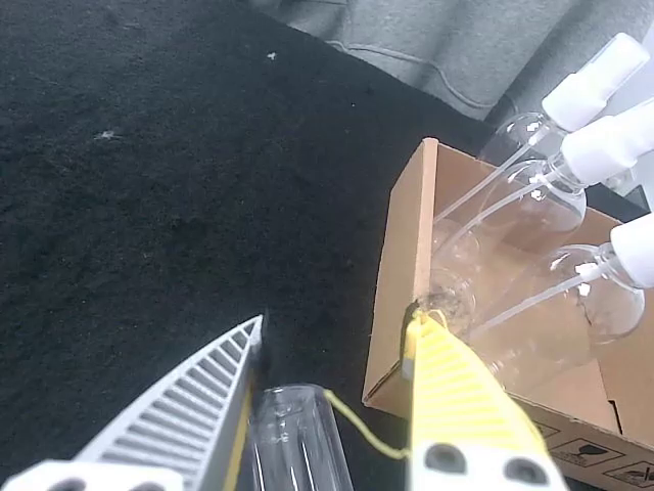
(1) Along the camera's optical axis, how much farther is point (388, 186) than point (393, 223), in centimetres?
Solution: 5.5 cm.
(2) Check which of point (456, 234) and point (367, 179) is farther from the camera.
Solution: Point (367, 179).
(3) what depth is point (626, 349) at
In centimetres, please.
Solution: 26.6 cm.
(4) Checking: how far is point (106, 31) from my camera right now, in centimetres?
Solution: 34.8 cm.
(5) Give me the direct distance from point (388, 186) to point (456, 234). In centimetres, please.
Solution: 8.4 cm.
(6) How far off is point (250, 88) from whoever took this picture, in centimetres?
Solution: 36.4 cm.
